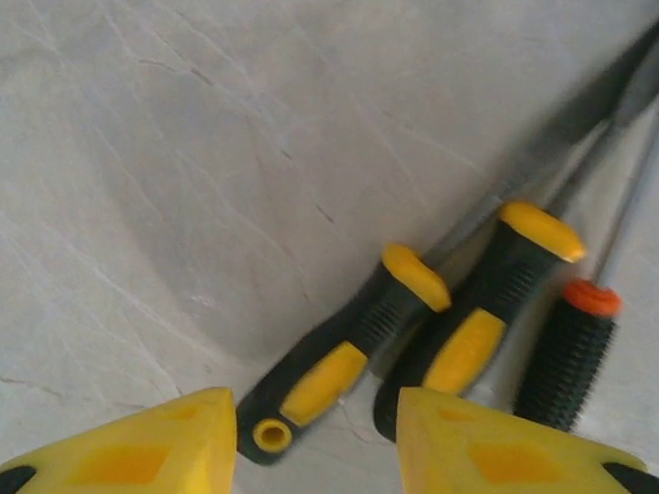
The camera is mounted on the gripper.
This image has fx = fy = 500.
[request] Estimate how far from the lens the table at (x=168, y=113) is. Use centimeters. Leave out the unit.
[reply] 10.4
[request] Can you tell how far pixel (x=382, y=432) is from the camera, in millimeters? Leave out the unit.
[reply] 120
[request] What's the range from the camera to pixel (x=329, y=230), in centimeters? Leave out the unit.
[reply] 11.1
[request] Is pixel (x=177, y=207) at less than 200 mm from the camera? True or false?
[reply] True
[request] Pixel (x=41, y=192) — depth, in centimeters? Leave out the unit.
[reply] 11.3
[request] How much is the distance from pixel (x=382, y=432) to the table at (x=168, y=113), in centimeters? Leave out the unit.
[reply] 8.8
